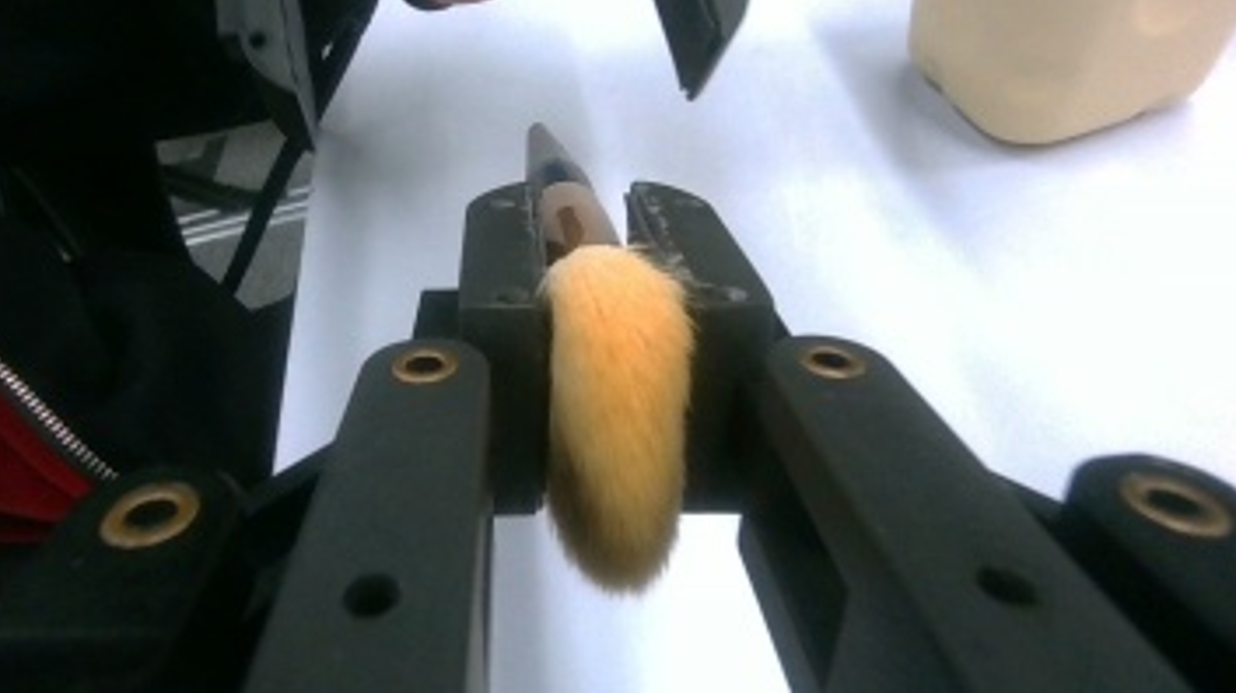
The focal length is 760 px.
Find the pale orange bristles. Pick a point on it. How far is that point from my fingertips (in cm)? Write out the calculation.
Where the fingertips would meet: at (587, 317), depth ≈ 11.2 cm
Pale orange bristles: at (618, 393), depth ≈ 7.2 cm
Forward = object depth - fingertip depth = 7.2 - 11.2 = -4.0 cm
Right of the fingertips ≈ 0.0 cm
Down from the fingertips ≈ 0.5 cm
Distance = sqrt(forward^2 + right^2 + down^2) = sqrt((-4.0)^2 + 0.0^2 + 0.5^2) = 4.0 cm
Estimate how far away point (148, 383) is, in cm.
27.5
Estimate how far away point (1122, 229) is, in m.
0.26
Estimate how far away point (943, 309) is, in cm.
24.9
